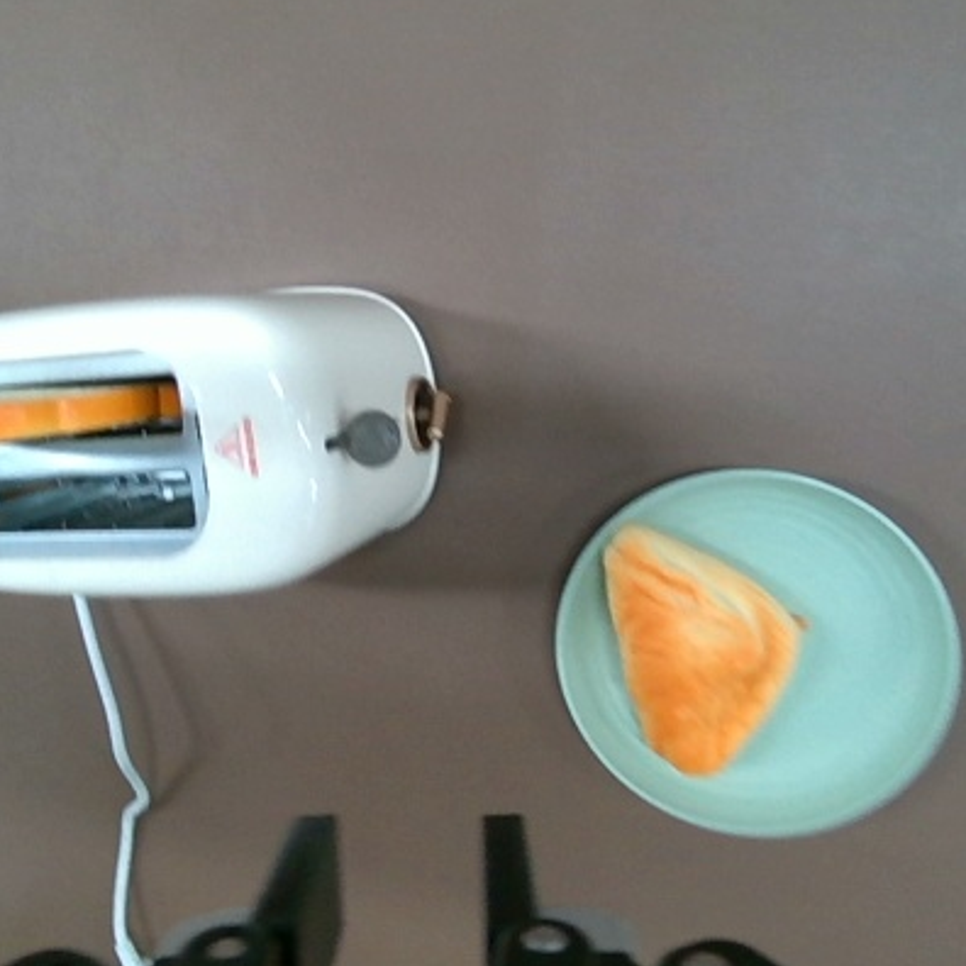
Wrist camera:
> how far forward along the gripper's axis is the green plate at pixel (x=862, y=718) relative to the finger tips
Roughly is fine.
around 33 centimeters
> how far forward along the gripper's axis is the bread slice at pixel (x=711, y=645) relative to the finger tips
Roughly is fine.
around 30 centimeters
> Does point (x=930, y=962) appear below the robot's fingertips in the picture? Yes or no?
yes
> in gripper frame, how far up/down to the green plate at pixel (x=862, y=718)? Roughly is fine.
9 centimeters down
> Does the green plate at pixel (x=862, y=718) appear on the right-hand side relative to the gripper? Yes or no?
yes
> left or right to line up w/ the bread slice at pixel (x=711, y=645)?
right
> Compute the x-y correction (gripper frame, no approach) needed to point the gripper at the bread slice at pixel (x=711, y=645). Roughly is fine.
12 centimeters right; 5 centimeters down
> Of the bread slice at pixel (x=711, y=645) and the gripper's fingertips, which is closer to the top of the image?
the bread slice at pixel (x=711, y=645)
